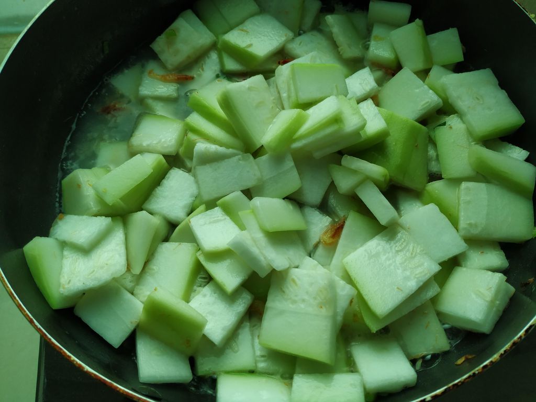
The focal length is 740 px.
- Does the diced vegetable piece seen at column 391, row 274 measure wider than 2 centimeters across?
- yes
- Find the distance between the diced vegetable piece seen at column 391, row 274 and the camera. Measure in cm.
- Roughly 33.5 centimeters from the viewpoint.
